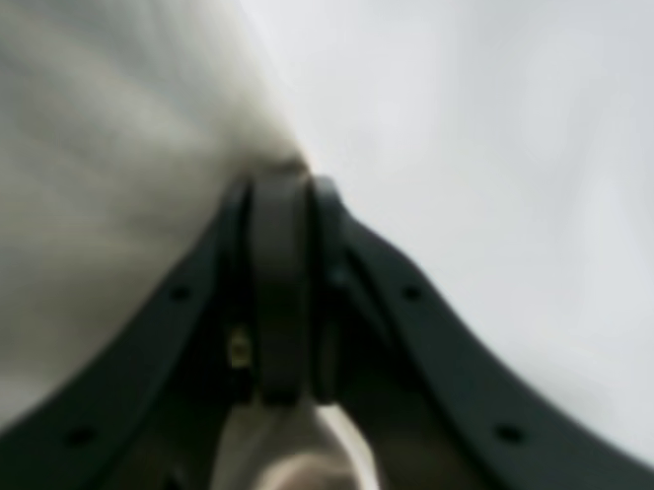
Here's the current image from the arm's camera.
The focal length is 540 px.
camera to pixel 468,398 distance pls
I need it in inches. Roughly 2.5 inches.
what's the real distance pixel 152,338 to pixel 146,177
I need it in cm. Roughly 5.3 centimetres.
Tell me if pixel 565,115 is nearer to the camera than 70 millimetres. No.
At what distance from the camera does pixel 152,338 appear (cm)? Roughly 7.3 centimetres.
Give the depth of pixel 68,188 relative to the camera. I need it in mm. Roughly 114 millimetres.
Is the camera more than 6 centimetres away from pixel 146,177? Yes.
